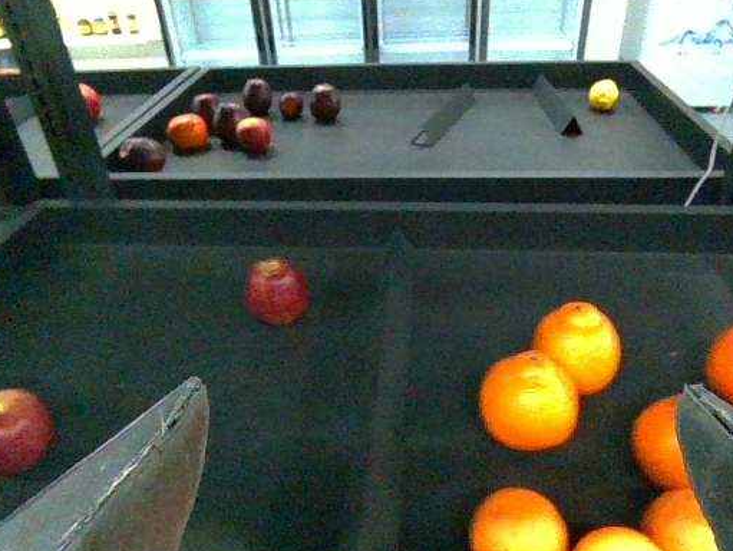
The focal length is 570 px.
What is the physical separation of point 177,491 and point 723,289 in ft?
2.767

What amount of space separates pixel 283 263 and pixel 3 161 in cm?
50.6

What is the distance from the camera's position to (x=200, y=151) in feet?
4.179

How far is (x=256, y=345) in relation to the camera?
2.370 feet

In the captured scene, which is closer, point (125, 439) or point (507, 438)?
point (125, 439)

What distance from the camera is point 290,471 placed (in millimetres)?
563

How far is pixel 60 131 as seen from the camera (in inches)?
36.39

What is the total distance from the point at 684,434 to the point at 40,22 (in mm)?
996

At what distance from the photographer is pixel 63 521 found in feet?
0.221

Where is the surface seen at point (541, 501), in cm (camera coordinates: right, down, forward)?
(14.1, 18.1, 45.0)

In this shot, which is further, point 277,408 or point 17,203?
point 17,203

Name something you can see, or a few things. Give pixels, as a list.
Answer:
- tray divider (383, 398)
- lemon (601, 96)

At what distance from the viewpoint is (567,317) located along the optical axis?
1.945 ft

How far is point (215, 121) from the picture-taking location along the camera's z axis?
4.308 ft

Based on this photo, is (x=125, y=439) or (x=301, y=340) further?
(x=301, y=340)

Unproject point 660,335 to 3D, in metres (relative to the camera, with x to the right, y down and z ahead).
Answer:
(0.362, 0.073, 0.684)

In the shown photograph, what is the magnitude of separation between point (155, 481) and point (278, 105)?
1523 millimetres

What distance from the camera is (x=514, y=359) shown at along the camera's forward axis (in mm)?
555
